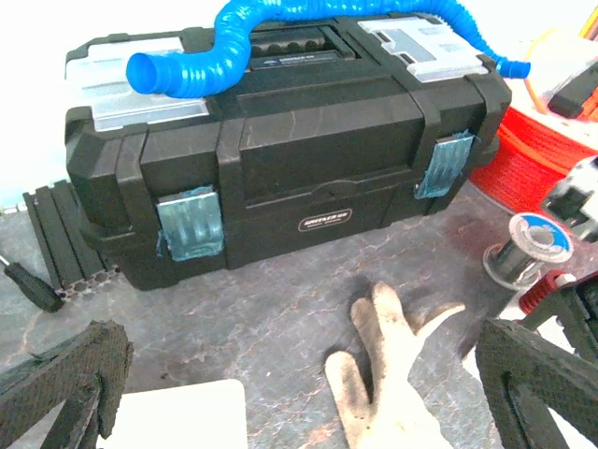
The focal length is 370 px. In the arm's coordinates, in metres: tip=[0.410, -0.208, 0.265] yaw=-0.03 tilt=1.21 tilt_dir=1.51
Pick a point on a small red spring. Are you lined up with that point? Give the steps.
Small red spring: pixel (548, 281)
Spot straight below the gripper: below the picture
Offset right in the picture ≈ 0.242 m
Offset up in the picture ≈ 0.160 m
Picture right, in the arm's axes = (cos(yaw), sin(yaw)) = (cos(-0.03), sin(-0.03)) = (1.000, -0.030)
Picture up, in the arm's axes = (-sin(yaw), cos(yaw)) = (0.030, 1.000)
Move = offset right * picture right + offset up * picture up = 0.242 * (1.000, -0.030) + 0.160 * (0.030, 1.000) = (0.247, 0.153) m
Target = tip + move = (0.410, -0.208) + (0.247, 0.153) = (0.657, -0.055) m
Distance to move = sqrt(0.247^2 + 0.153^2) = 0.291 m
Lined up (within 0.02 m)? 0.291 >= 0.02, so no
